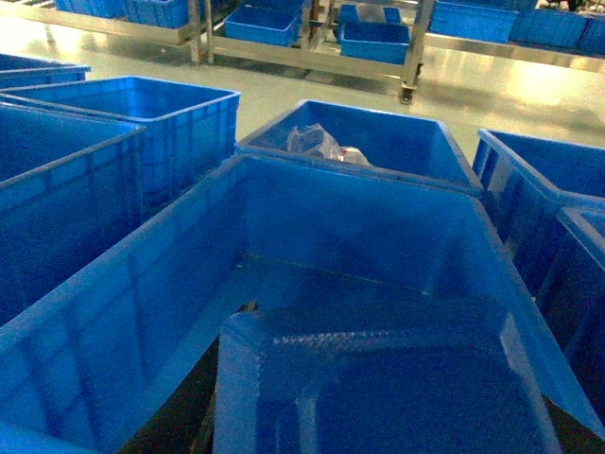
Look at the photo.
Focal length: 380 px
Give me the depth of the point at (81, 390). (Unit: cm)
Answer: 25.6 cm
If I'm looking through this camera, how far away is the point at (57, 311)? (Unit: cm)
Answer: 22.4 cm
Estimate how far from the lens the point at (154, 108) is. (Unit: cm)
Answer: 100.2 cm
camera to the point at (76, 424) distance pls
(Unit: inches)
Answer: 10.1 in
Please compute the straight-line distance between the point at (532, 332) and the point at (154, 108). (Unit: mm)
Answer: 1012 mm
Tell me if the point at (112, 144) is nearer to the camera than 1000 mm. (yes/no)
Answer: Yes
